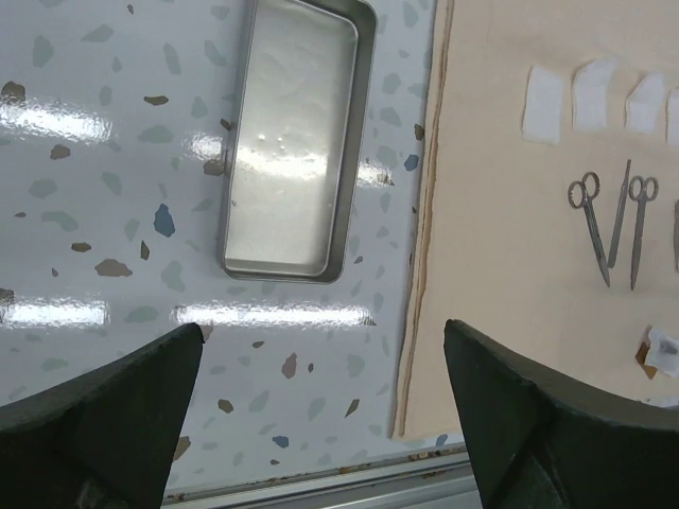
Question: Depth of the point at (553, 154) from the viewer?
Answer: Maybe 41.3 cm.

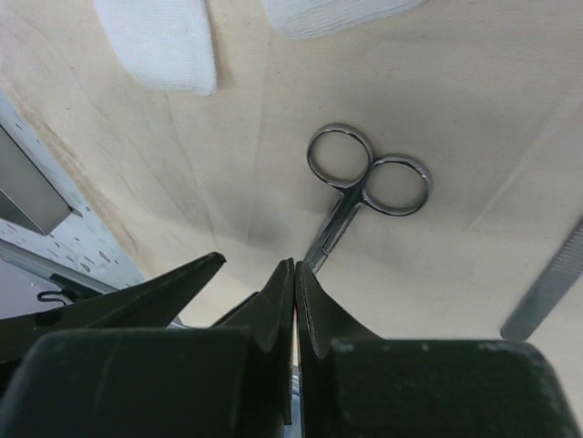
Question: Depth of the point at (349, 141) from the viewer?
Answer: Maybe 12.6 cm.

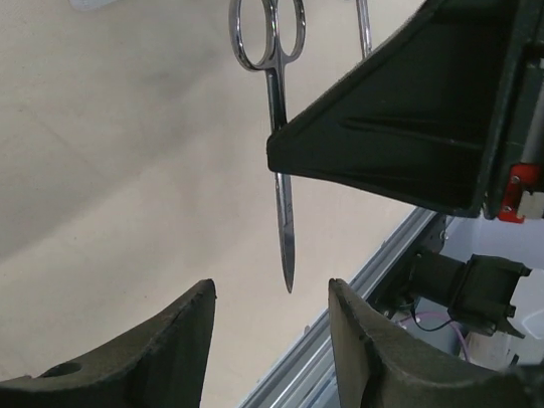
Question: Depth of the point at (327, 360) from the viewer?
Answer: Maybe 42.2 cm.

